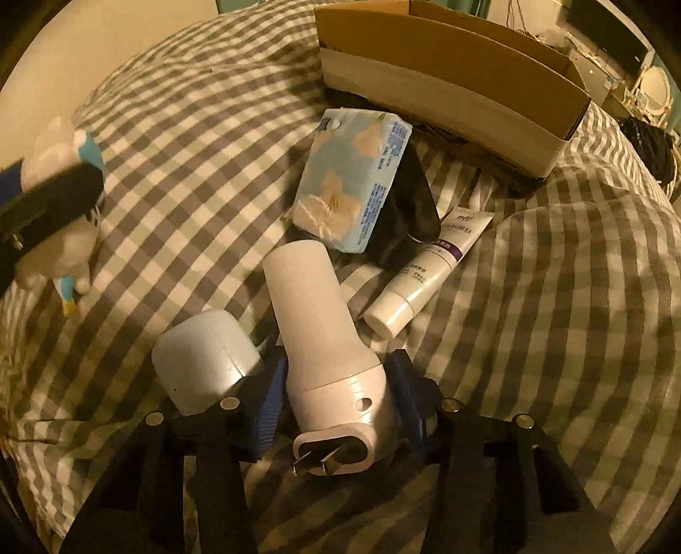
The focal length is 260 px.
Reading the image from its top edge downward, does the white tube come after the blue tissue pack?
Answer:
Yes.
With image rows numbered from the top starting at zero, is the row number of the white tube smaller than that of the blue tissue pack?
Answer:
No.
